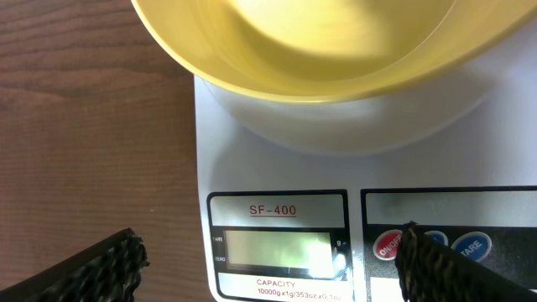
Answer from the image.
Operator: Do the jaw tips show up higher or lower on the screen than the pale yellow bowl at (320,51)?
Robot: lower
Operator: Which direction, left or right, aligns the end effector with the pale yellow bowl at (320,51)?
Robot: right
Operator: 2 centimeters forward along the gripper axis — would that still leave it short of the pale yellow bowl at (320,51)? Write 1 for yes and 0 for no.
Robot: 1
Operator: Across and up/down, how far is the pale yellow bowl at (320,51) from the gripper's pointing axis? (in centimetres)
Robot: 2.0 centimeters right and 6.0 centimeters up
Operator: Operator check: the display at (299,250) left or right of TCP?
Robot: right
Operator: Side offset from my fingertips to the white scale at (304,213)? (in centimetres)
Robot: 1.6 centimeters right
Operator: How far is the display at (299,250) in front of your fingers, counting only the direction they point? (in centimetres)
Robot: 2.2 centimeters
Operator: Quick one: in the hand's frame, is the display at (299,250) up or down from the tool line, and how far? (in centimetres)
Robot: 2.4 centimeters down
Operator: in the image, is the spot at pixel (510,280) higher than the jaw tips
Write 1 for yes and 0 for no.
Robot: 0
